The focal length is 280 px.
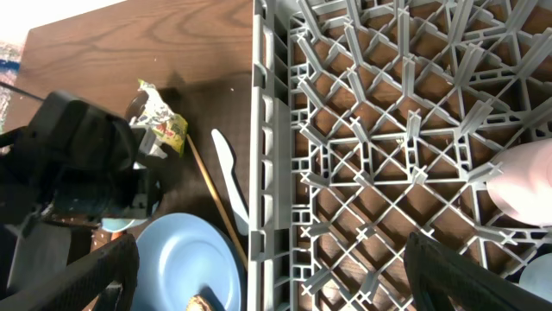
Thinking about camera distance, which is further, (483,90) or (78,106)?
(483,90)

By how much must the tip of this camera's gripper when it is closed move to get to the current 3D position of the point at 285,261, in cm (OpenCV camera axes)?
(1.6, 9.9, 25.5)

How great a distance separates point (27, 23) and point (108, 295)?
3.506 ft

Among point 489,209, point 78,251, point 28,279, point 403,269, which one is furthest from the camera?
point 28,279

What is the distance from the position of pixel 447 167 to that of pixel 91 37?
0.779 meters

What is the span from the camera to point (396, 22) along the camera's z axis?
13.95 inches

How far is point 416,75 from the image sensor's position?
335mm

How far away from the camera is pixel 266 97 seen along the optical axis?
0.338m

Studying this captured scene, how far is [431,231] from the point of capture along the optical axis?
29.4 centimetres

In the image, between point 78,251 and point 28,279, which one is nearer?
point 78,251

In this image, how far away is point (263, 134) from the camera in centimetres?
34.0

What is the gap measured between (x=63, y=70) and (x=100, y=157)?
579mm

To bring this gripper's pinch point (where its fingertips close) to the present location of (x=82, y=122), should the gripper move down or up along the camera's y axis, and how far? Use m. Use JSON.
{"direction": "up", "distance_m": 0.065}

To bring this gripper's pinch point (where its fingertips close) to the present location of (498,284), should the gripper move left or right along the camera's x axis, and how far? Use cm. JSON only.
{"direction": "right", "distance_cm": 4.8}

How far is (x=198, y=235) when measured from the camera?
409 millimetres

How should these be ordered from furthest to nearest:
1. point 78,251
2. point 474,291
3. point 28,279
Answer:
1. point 28,279
2. point 78,251
3. point 474,291

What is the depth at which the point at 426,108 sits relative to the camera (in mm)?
325

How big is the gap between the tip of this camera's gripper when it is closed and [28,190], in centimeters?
24.6

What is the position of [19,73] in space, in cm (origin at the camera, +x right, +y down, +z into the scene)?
(-72.3, -22.8, 78.9)

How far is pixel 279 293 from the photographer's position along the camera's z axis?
329mm

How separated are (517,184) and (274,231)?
0.228 meters

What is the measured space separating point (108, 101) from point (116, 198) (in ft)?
1.175

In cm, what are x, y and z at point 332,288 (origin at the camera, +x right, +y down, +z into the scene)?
(7.1, 16.1, 33.4)

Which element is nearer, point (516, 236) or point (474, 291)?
point (474, 291)

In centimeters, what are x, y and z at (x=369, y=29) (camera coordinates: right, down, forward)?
(12.5, -16.1, 36.1)

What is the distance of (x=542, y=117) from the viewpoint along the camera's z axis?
0.850 ft

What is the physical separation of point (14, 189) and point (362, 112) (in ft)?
1.166
